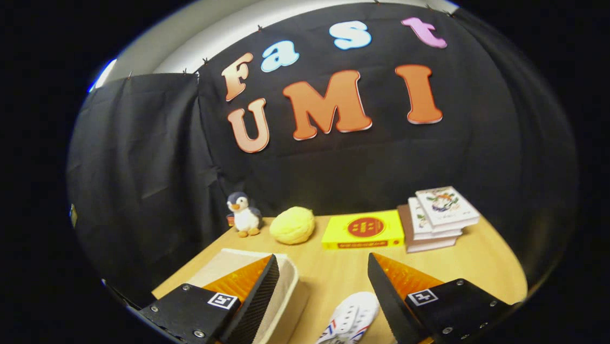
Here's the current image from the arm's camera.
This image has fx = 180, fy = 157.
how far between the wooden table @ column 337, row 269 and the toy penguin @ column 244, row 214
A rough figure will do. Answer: 18 in.
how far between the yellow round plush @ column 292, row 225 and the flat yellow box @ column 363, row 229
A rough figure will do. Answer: 9 in.
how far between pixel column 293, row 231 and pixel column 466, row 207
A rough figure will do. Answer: 22 in.
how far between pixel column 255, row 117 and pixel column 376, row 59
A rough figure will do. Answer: 28 in.
